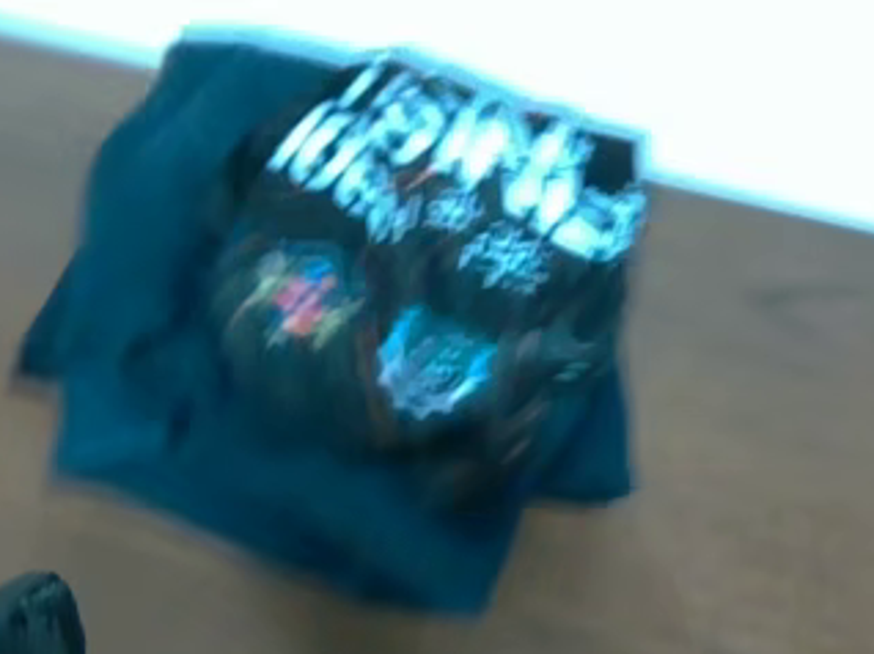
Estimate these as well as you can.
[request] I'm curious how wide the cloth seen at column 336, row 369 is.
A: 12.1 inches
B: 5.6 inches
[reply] A
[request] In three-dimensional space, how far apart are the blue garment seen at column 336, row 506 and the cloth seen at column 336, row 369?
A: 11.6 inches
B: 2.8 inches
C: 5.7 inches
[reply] B
